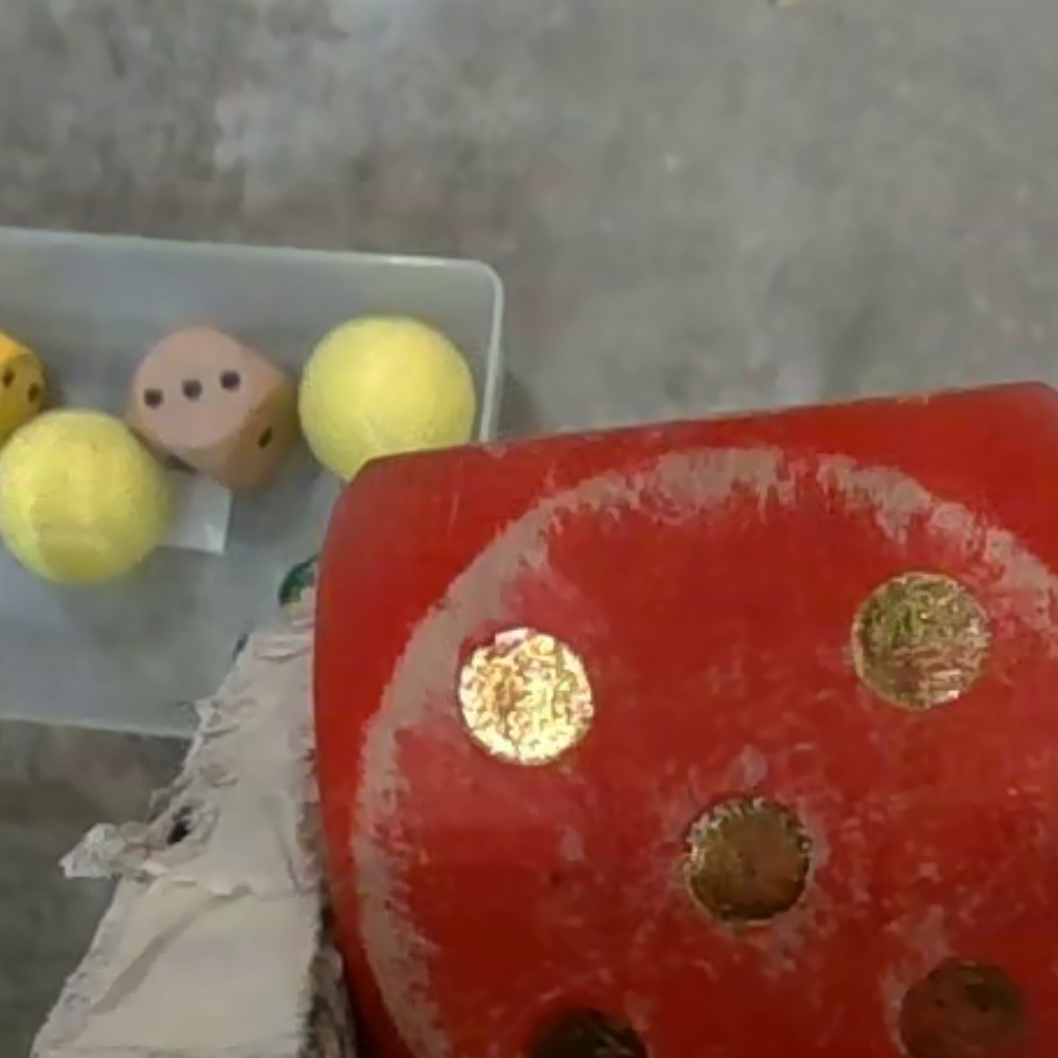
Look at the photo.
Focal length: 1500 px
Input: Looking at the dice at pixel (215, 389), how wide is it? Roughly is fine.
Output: approx. 63 millimeters
